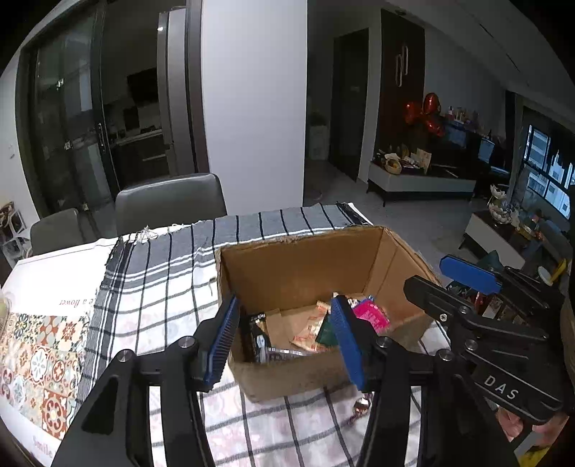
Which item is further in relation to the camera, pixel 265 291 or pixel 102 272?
pixel 102 272

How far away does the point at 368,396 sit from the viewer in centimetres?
22.9

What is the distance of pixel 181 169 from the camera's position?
134.8 cm

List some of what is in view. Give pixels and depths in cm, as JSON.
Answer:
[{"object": "orange-printed sachet", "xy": [309, 330], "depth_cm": 31.8}, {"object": "dark packet", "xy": [257, 337], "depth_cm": 30.5}]

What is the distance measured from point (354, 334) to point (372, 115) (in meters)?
2.670

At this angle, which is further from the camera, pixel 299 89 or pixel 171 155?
pixel 171 155

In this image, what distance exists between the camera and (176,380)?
57 mm

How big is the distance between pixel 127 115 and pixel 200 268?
3.674m

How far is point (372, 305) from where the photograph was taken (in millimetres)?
297

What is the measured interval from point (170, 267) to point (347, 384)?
0.414m

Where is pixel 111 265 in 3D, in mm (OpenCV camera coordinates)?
(-442, 54, 435)

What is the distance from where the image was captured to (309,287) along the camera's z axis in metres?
0.330

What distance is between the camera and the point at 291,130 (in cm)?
120.6

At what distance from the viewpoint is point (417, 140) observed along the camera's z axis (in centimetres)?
206.4

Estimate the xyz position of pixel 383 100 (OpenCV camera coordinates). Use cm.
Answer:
(106.3, -154.8, 182.2)

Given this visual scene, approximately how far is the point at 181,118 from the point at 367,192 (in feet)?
7.092

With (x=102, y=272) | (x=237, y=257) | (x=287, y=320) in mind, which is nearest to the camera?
(x=237, y=257)

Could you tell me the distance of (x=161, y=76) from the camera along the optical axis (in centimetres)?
95.4
